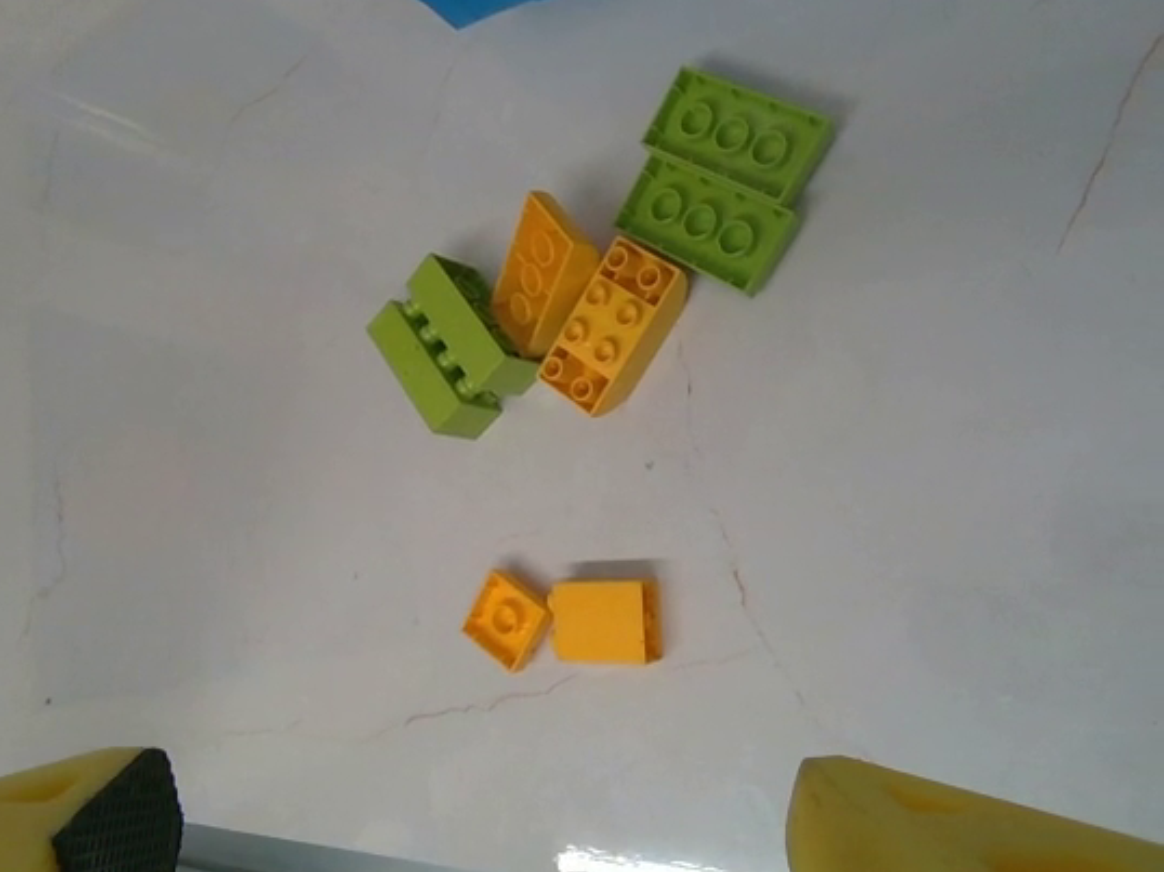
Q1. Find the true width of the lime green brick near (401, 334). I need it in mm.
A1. about 24 millimetres

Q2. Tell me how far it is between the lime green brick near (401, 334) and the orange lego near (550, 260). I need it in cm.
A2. about 7.7 centimetres

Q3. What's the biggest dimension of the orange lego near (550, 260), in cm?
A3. about 5.8 centimetres

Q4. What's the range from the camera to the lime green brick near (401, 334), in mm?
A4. about 370 millimetres

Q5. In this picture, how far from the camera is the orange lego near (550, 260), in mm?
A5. about 327 millimetres

